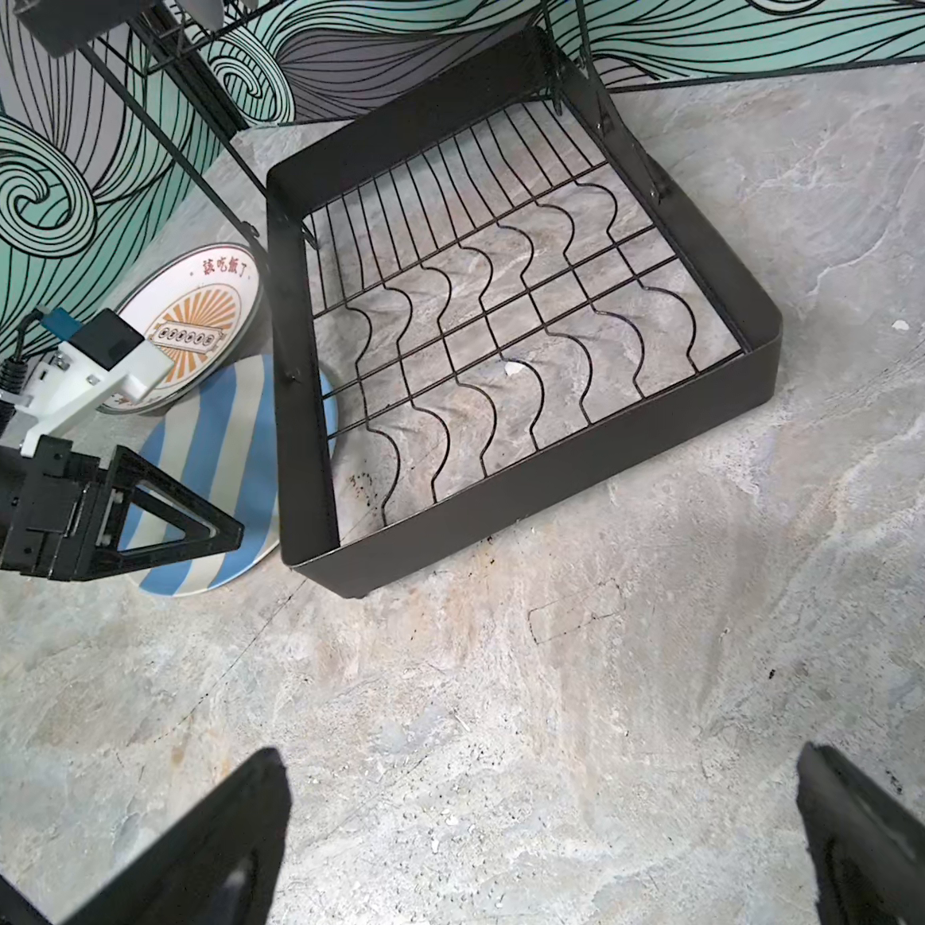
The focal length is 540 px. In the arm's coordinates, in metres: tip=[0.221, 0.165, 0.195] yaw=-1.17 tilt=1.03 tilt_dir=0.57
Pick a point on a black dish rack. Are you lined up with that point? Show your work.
Black dish rack: at (530, 320)
Going straight down, the gripper lands at: (645, 798)
Error right in the picture ≈ -0.047 m
Error up in the picture ≈ 0.278 m
Picture right, in the arm's axes = (cos(yaw), sin(yaw)) = (cos(-1.17), sin(-1.17)) = (0.390, -0.921)
Picture up, in the arm's axes = (-sin(yaw), cos(yaw)) = (0.921, 0.390)
Move = error right × picture right + error up × picture up = -0.047 × (0.390, -0.921) + 0.278 × (0.921, 0.390) = (0.238, 0.152) m
New position = tip + move = (0.221, 0.165) + (0.238, 0.152) = (0.459, 0.317) m
Length of the move = √(0.238² + 0.152²) = 0.282 m
Lined up (within 0.02 m)? 0.282 ≥ 0.02, so no
